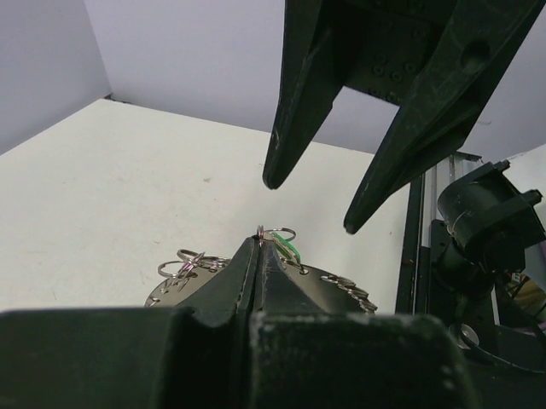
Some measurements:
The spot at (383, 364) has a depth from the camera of 3.0 centimetres.
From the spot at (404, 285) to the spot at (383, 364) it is 41.7 centimetres.
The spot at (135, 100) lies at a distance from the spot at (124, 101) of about 3.5 centimetres.
